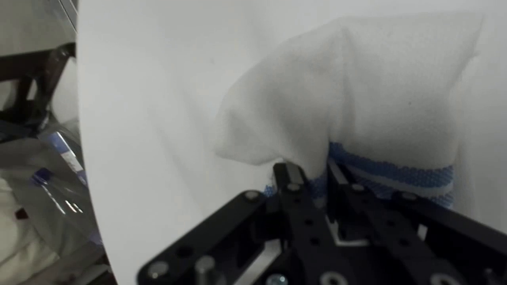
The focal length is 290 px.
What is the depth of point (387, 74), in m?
0.140
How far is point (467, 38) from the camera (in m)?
0.130
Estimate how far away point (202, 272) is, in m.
0.084
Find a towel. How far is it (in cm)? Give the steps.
Pixel: (351, 96)
Edges: (226, 94), (463, 110)
Size in the image = √((463 - 226)² + (110 - 94)²) = 238 px
Actual size ≈ 11.8 cm
Distance from the camera = focal length · actual size / size in the image = 290 · 11.8 / 238 = 14.4 cm
